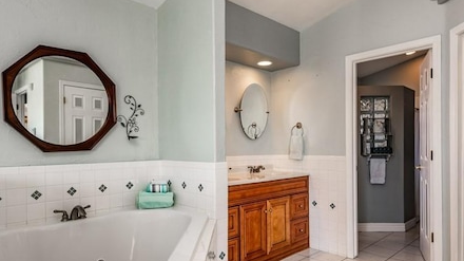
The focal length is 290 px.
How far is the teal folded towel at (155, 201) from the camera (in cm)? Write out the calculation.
Opposite edges: (136, 200), (174, 200)
Actual size ≈ 30.1 cm
Apparent size = 174 - 136 = 38 px
Depth = focal length · actual size / apparent size = 290 · 30.1 / 38 = 229.7 cm
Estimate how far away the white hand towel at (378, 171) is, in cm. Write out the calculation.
Opposite edges: (377, 157), (377, 184)
Actual size ≈ 36.2 cm
Apparent size = 184 - 157 = 27 px
Depth = focal length · actual size / apparent size = 290 · 36.2 / 27 = 388.8 cm
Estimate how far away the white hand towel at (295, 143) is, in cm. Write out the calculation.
Opposite edges: (296, 126), (296, 160)
Actual size ≈ 38.5 cm
Apparent size = 160 - 126 = 34 px
Depth = focal length · actual size / apparent size = 290 · 38.5 / 34 = 328.4 cm
